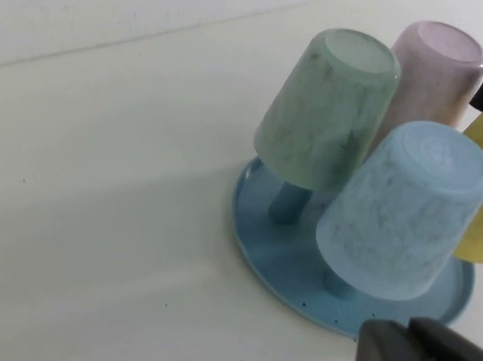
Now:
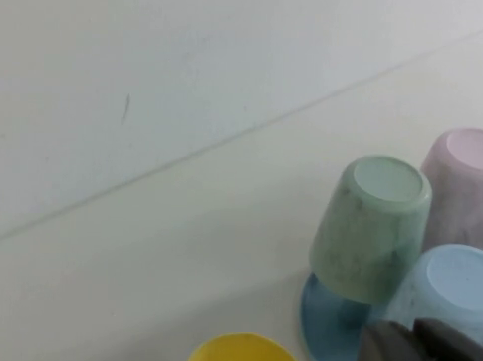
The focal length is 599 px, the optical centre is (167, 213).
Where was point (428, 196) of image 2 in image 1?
[397, 76]
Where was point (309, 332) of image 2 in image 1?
[240, 223]
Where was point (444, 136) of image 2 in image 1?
[415, 25]
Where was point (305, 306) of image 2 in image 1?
[238, 198]
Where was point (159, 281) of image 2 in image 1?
[83, 157]
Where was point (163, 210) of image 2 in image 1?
[93, 86]
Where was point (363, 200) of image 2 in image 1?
[334, 65]
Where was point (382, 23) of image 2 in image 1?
out of view
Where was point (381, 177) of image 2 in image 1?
[354, 46]
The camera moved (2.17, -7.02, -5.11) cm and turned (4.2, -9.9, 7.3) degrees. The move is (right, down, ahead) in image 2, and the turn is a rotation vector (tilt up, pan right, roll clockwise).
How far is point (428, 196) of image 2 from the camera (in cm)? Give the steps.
Same point in image 1: (397, 76)
Lens distortion: small
Corrected for the turn = (397, 76) rotated by (-4.2, 9.9, -7.3) degrees = (502, 75)
Shift in y = 75 - 196 = -121 px
Pixels from centre = 75 - 213 = -138 px
Depth = (focal length · move down - pixels from centre · move ahead) / shift = (599 · (-7.02) - (-138) · (-5.11)) / (-121) = (-4204.98 - 705.18) / (-121) = -4910.16 / (-121) = 40.6 cm
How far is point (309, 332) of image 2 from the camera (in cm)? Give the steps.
Same point in image 1: (240, 223)
Lens distortion: small
Corrected for the turn = (240, 223) rotated by (-4.2, 9.9, -7.3) degrees = (352, 252)
Shift in y = 252 - 332 = -80 px
Pixels from centre = 252 - 213 = 39 px
Depth = (focal length · move down - pixels from centre · move ahead) / shift = (599 · (-7.02) - 39 · (-5.11)) / (-80) = (-4204.98 - (-199.29)) / (-80) = -4005.69 / (-80) = 50.1 cm
